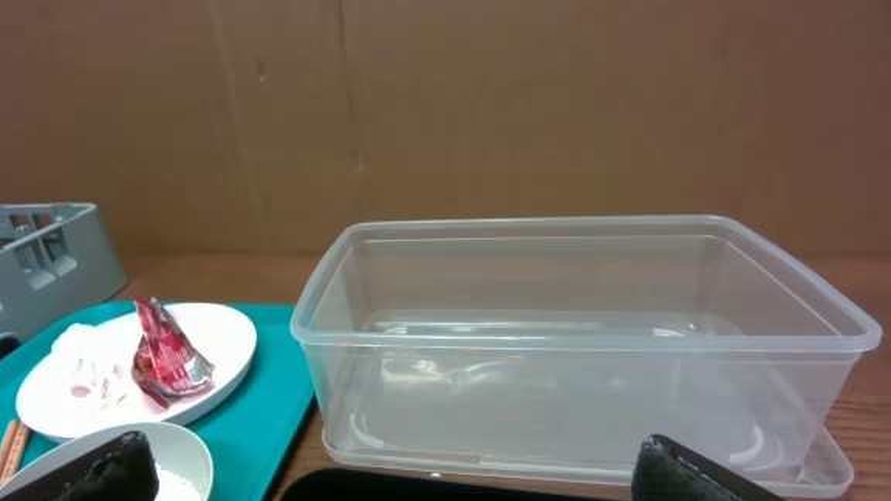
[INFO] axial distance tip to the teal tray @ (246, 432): 213 millimeters
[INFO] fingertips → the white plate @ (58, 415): 386 millimeters
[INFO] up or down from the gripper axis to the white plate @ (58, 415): Down
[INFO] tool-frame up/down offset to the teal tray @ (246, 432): 184 millimeters down
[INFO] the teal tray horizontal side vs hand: Left
